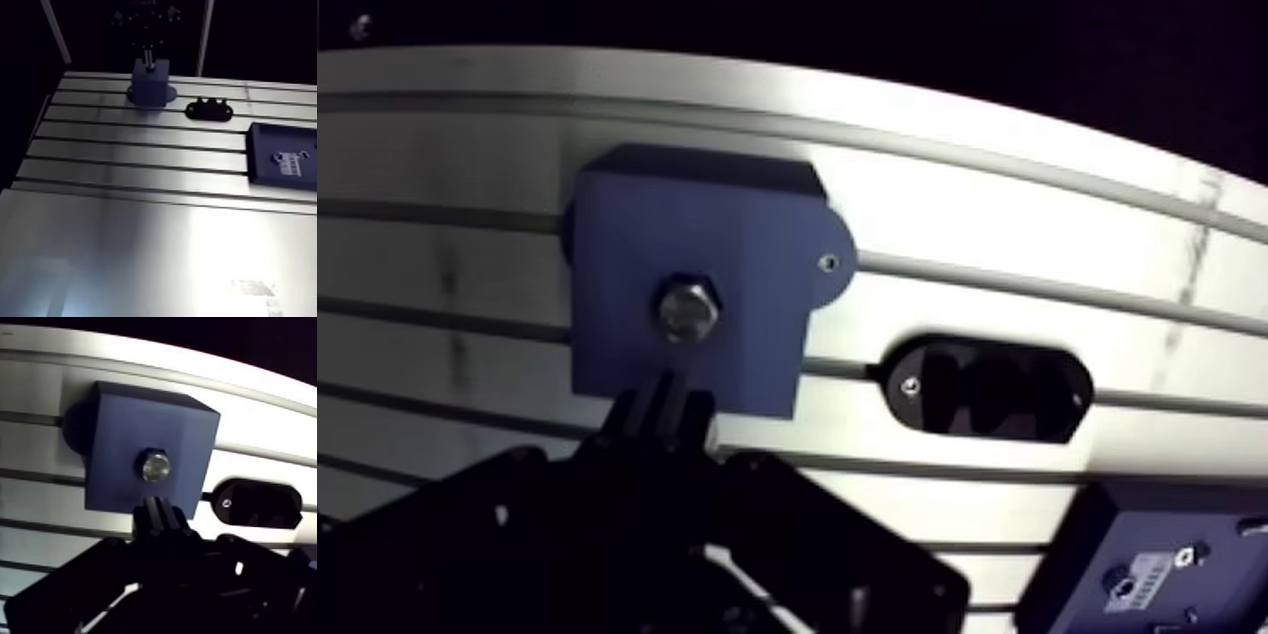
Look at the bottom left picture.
The estimated depth of the surface at (x=164, y=396) from the camera is 21 centimetres.
The z-distance from the camera to the block at (x=118, y=435) is 19 centimetres.
Measured in 3D, the distance from the surface at (x=166, y=352) to the block at (x=118, y=435) is 10 centimetres.
From the lens, the surface at (x=12, y=461) is about 25 centimetres away.
The nearer to the camera, of the surface at (x=144, y=350) and the surface at (x=152, y=484), is the surface at (x=152, y=484).
The distance from the camera to the surface at (x=276, y=534) is 34 centimetres.
